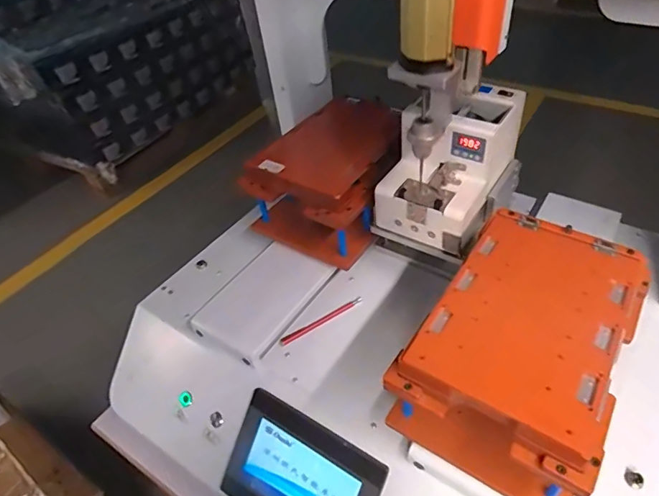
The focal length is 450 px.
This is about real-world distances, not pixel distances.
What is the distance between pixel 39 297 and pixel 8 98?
3.099 ft

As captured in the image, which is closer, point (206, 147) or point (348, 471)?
point (348, 471)

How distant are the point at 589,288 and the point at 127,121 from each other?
7.028 feet

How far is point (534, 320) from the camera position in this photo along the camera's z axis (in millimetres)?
422

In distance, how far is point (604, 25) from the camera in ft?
7.315

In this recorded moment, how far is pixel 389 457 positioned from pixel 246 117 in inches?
92.52

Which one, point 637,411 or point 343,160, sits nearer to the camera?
point 637,411

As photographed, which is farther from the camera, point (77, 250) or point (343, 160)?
point (77, 250)

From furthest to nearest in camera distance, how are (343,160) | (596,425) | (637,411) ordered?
1. (343,160)
2. (637,411)
3. (596,425)

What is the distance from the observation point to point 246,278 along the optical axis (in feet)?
2.335

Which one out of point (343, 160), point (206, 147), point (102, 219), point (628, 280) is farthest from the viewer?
point (206, 147)

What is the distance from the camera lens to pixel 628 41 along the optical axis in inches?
84.34

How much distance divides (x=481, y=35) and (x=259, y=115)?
2328 mm

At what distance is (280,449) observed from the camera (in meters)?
0.579

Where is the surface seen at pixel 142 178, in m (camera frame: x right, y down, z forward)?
(-0.878, -0.331, 2.220)

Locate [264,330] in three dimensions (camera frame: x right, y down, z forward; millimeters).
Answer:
(-87, 112, 626)

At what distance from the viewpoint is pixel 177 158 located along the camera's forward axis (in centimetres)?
232.9

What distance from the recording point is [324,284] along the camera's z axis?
709 millimetres

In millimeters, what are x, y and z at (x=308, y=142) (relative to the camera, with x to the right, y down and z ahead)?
(-30, -161, 698)

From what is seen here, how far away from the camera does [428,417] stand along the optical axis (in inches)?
19.03

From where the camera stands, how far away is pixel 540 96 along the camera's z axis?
2.247 m

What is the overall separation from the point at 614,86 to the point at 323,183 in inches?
91.31

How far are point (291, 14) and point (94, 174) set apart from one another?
1579 millimetres
